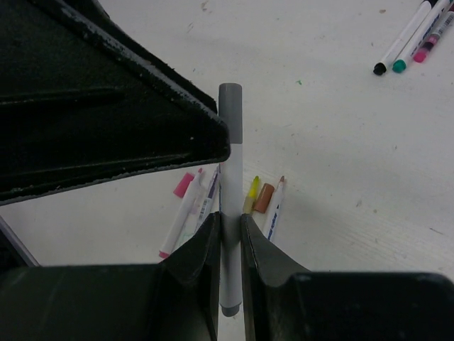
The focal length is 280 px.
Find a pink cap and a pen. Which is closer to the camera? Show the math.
Pink cap: pixel (180, 190), depth ≈ 33.6 cm
Pen: pixel (426, 47), depth ≈ 28.1 cm
Depths: 28.1 < 33.6
Closer to the camera: pen
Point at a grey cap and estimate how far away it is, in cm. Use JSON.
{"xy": [230, 91], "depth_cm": 13.6}
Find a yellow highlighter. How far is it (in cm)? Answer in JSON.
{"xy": [251, 197], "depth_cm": 29.5}
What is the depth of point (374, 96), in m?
0.29
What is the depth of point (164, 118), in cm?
7.8
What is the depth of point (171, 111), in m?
0.08
